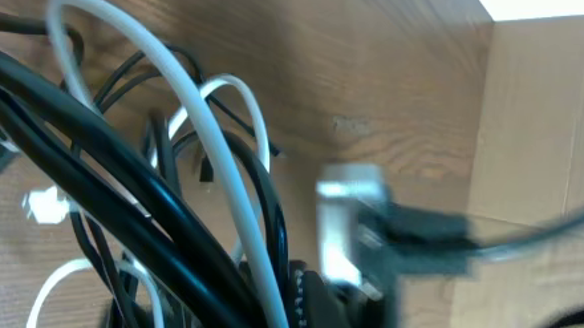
### In three-dimensional space, how far apart are the point at (352,215) and the spot at pixel (43,243)? (in cm) No need to be exact.
That's roughly 20 centimetres.

### Can you tell if the spot at pixel (60,298) is more than 47 centimetres away from the camera? Reply YES or NO.
NO

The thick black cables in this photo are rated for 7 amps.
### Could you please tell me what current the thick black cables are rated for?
The thick black cables are rated for 7 amps.

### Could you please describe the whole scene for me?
Several black and white cables loop and cross over a brown, wood-grained surface. To the right of them is a blurry dark object with a bright, shiny part and a cable extending from it. A lighter tan surface runs along the right side of the view.

### Tell me the distance from the viewpoint to the point at (352,215). (in cm) No need to be exact.
Close to 16 centimetres.

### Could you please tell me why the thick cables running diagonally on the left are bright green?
They're black, not green.

### Can you measure the spot at pixel (325,142) to the spot at pixel (60,298)? (in cm) No need to be exact.
30 centimetres or so.

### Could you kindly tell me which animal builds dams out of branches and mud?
Beavers build dams out of branches and mud.

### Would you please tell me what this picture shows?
It shows a close-up of tangled black and white cables over a brown wood-grained surface, with a blurry dark object beside them.

